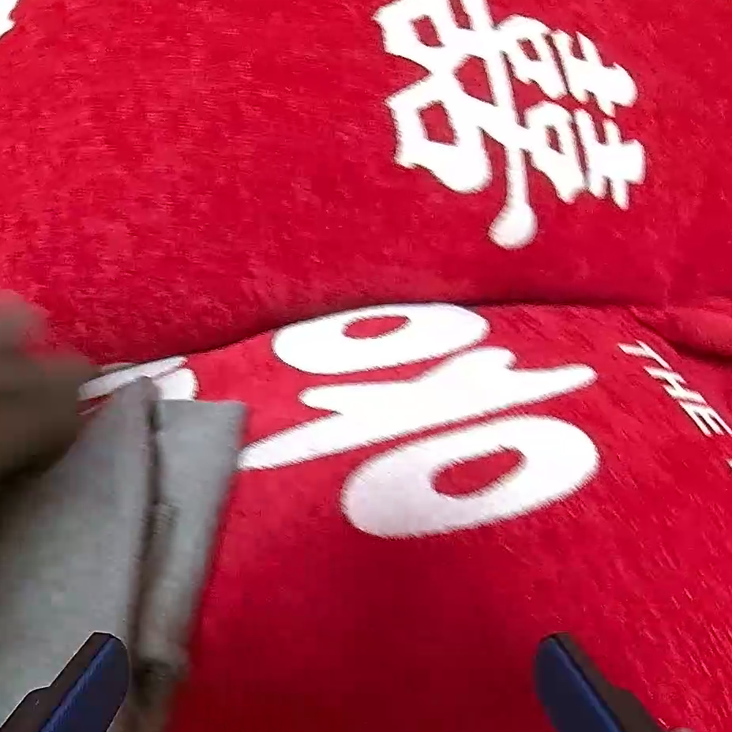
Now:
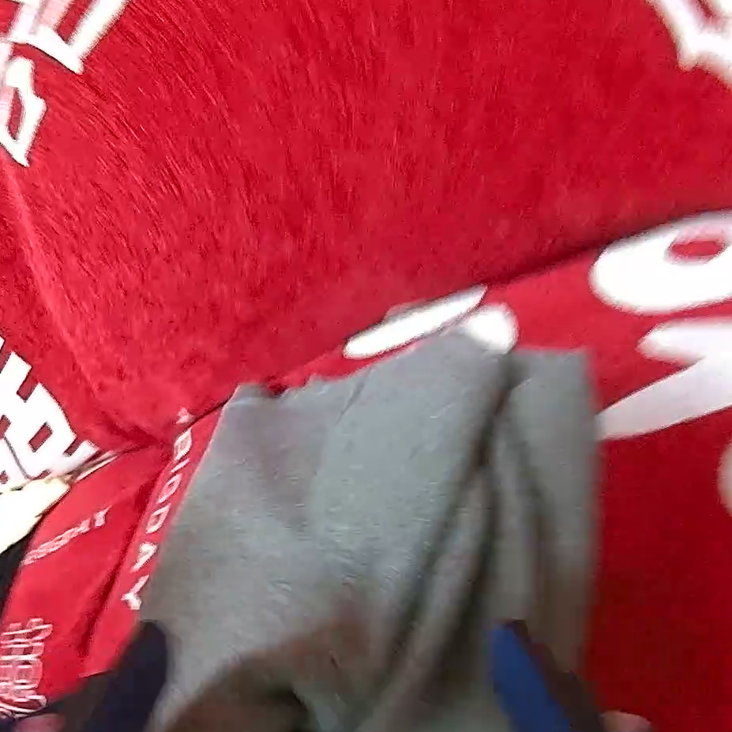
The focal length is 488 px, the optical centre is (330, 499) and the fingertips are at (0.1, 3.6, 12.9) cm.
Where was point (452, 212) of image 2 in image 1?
[165, 282]
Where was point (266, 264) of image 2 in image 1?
[12, 303]
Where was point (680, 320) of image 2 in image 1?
[343, 381]
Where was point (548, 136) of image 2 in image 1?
[259, 226]
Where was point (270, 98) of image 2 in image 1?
[57, 160]
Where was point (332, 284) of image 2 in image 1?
[59, 331]
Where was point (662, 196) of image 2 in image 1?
[351, 286]
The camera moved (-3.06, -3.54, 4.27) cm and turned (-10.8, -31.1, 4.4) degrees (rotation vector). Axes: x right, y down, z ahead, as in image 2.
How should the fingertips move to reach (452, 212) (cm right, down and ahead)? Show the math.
Match in image 1: (165, 282)
Lens distortion: too large to triangulate
Depth ~ 21.9 cm
Right of the camera ~ 6.5 cm
Down from the camera ~ -15.1 cm
From the fingertips = (right, down, depth) - fingertips = (6.5, -15.1, 21.9) - (0.1, 3.6, 12.9) = (6.4, -18.7, 9.0) cm
Between the fingers? no
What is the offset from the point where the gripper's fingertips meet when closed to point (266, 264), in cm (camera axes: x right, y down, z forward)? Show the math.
Match in image 1: (12, 303)
Lens distortion: too large to triangulate
Depth ~ 27.5 cm
Right of the camera ~ -4.0 cm
Down from the camera ~ -14.6 cm
From the fingertips = (right, down, depth) - fingertips = (-4.0, -14.6, 27.5) - (0.1, 3.6, 12.9) = (-4.1, -18.2, 14.6) cm
Between the fingers? no
